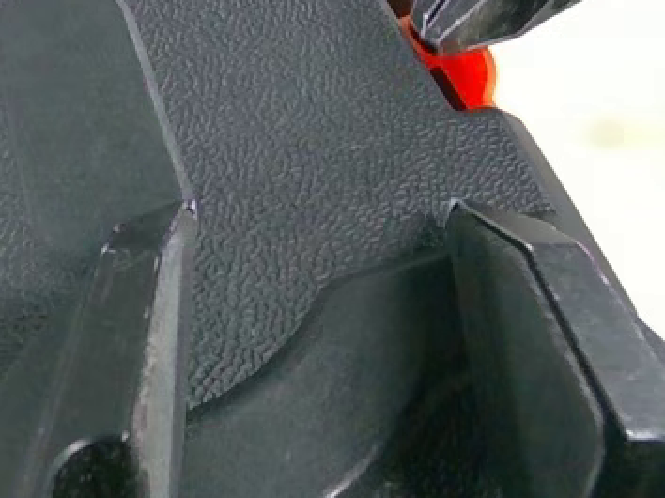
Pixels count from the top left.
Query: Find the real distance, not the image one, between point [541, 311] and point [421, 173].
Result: A straight line from point [541, 311] to point [421, 173] would be 0.039m long.
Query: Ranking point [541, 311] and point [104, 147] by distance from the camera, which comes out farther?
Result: Between point [541, 311] and point [104, 147], the object deeper in the scene is point [104, 147].
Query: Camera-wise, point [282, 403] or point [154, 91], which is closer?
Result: Point [282, 403] and point [154, 91] differ in depth, and the closer of them is point [282, 403].
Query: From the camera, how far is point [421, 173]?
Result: Looking through the camera, point [421, 173] is about 0.104m away.
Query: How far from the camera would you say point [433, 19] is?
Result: The camera sees point [433, 19] at a depth of 0.120m.
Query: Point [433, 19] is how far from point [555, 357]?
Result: The Euclidean distance from point [555, 357] to point [433, 19] measures 0.071m.
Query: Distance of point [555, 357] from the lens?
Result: From the viewpoint of this photo, point [555, 357] is 0.067m away.
